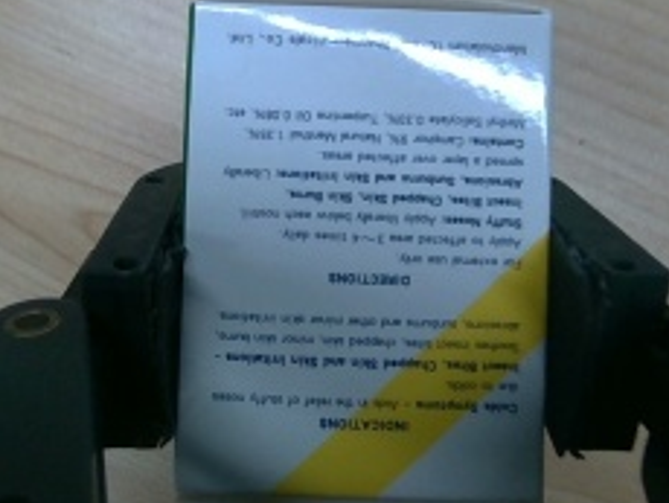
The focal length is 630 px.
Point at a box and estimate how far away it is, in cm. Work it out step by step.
Position in the image: (362, 321)
Edge pixels: (188, 245), (546, 257)
Span in pixels = √((546 − 188)² + (257 − 245)²) = 358 px
True span ≈ 4.6 cm
Distance from the camera = focal length × true span / span in pixels = 630 × 4.6 / 358 = 8.1 cm
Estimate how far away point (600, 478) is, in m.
0.142
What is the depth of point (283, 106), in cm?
8.4
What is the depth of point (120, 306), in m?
0.071
